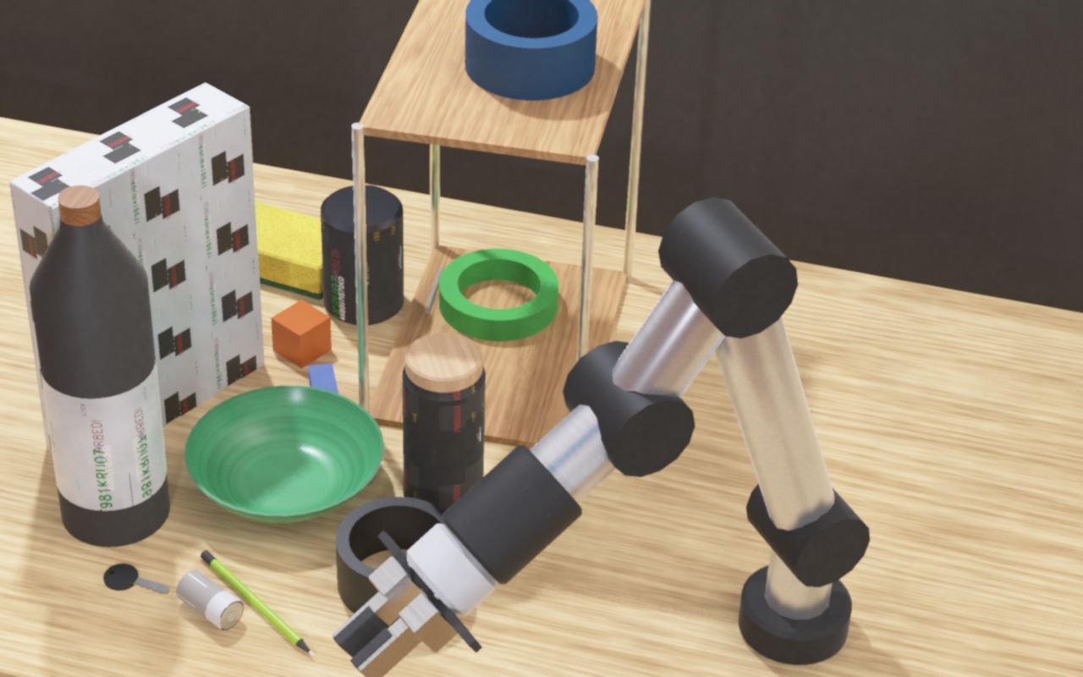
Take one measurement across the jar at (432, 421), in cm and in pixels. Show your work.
Real size ~ 6.4 cm
Opposite edges: (403, 421), (484, 421)
Size in the image = 484 - 403 = 81 px
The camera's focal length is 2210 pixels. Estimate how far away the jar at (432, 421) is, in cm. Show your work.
Distance = focal length * real size / size in the image = 2210 * 6.4 / 81 = 174.6 cm
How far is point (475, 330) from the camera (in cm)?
198.8
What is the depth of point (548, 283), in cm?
202.1
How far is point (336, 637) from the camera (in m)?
1.508
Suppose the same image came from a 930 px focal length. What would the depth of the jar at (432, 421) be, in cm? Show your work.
Distance = focal length * real size / size in the image = 930 * 6.4 / 81 = 73.5 cm
